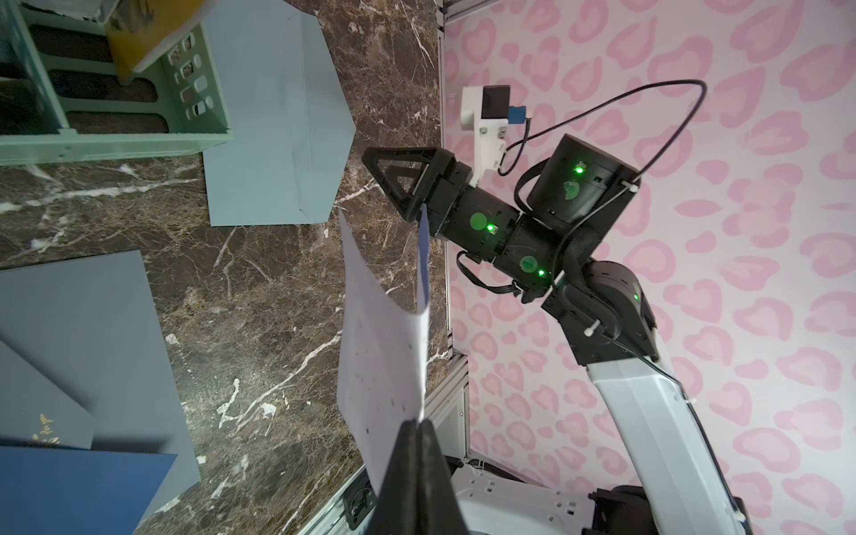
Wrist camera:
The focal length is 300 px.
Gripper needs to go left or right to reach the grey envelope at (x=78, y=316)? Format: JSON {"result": "left"}
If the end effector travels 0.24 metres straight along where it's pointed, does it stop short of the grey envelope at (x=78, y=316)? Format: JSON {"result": false}
